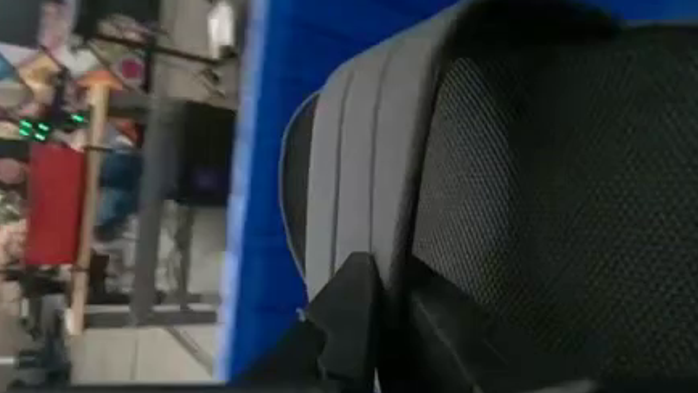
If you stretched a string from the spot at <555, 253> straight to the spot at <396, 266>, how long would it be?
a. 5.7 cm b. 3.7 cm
a.
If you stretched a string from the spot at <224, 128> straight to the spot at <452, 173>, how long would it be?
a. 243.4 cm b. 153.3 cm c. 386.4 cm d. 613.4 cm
a.
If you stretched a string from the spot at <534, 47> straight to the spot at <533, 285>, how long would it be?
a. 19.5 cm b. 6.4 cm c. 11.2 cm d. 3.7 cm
b.
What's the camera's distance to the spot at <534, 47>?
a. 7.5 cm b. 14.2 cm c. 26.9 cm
b.
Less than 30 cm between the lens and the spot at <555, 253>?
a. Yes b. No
a.
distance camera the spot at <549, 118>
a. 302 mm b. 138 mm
b.
